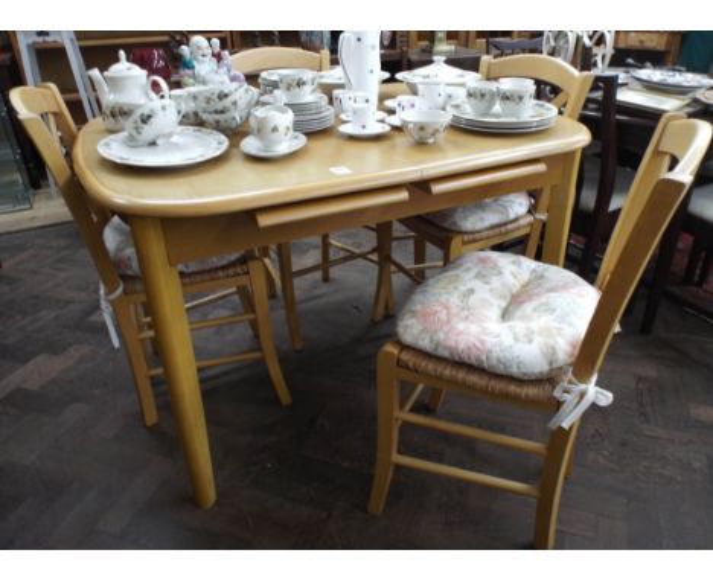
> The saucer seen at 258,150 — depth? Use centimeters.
That's 153.8 cm.
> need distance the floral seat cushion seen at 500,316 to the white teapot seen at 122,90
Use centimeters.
Estimated: 96.3 cm.
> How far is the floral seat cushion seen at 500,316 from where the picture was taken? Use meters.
Looks like 1.603 m.
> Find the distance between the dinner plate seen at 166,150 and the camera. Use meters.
The dinner plate seen at 166,150 sits about 1.521 m away.
